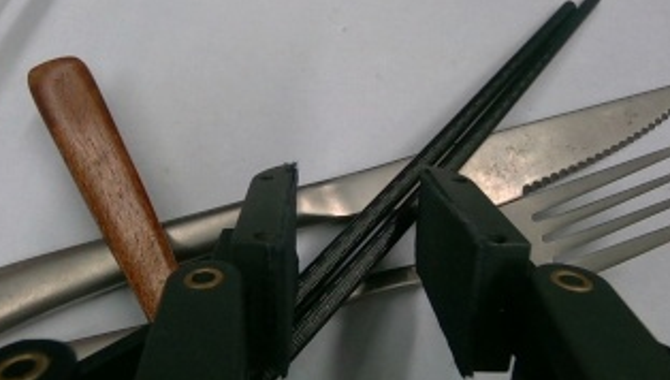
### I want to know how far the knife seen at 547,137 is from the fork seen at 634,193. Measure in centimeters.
2.7

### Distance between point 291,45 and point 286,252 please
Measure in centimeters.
9.2

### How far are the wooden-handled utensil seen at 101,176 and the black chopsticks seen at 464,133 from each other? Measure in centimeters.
9.5

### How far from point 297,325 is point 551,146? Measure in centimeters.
8.6

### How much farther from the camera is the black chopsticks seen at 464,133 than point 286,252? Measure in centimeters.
5.1

